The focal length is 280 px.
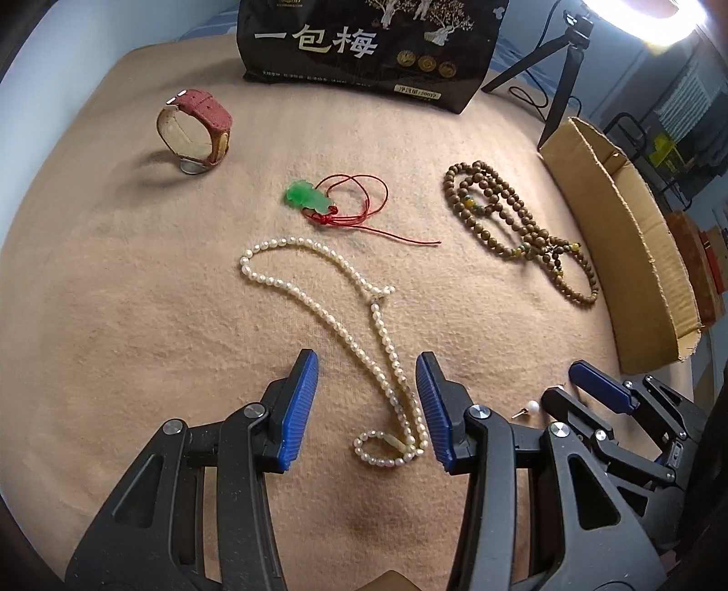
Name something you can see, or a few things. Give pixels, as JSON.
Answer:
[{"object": "white pearl necklace", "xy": [319, 282]}]

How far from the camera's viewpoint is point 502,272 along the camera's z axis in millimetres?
166

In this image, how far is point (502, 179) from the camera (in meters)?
0.19

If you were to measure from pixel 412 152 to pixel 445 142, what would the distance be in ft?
0.14

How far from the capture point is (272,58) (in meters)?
0.18

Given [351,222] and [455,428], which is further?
[351,222]

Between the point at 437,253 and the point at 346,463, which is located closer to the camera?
the point at 346,463

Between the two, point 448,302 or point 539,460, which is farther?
point 448,302

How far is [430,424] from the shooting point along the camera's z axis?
8.7 centimetres

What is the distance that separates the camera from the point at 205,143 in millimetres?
163

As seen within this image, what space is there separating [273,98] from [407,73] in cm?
12.4

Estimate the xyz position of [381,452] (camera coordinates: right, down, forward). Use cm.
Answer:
(0.8, 7.7, 11.5)

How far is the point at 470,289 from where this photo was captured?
15.6cm

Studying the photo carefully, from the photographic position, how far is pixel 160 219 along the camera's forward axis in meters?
0.13

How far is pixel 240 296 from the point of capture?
0.13 m

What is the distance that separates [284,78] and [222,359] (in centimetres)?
25.3

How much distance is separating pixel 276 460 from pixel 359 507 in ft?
0.24

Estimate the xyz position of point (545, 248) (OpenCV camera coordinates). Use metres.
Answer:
(0.132, -0.029, 0.174)
